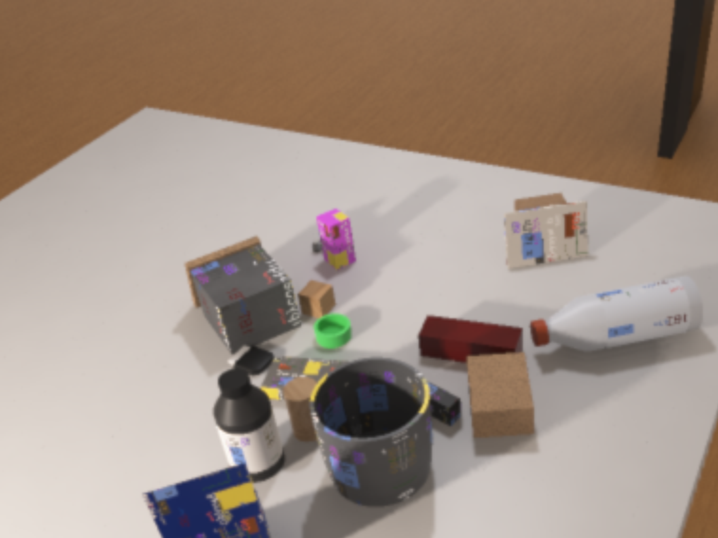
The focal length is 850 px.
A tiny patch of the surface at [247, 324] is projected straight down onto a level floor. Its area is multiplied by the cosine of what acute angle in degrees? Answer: 90 deg.
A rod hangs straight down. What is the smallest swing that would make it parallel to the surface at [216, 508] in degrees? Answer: 0 deg.
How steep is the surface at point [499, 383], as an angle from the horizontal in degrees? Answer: 0 deg.
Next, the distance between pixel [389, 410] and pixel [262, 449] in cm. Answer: 14 cm.
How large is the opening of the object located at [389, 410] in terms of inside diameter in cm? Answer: 11 cm.
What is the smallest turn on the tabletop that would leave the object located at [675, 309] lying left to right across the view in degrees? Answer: 8 deg.
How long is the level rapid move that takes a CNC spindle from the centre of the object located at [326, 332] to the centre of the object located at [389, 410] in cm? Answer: 22 cm.
